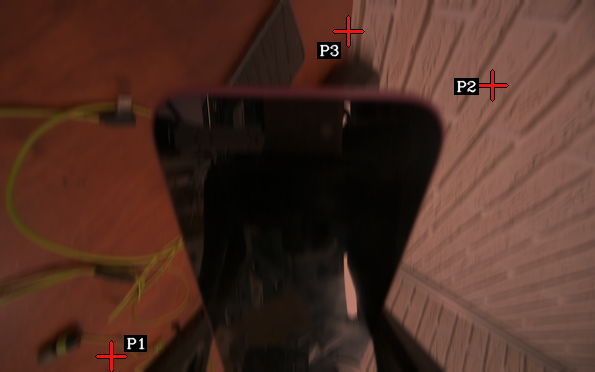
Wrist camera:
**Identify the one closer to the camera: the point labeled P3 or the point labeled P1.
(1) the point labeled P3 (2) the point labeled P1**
(2)

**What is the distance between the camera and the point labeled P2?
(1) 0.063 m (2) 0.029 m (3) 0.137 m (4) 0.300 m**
(4)

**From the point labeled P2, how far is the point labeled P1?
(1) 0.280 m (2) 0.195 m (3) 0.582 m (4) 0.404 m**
(3)

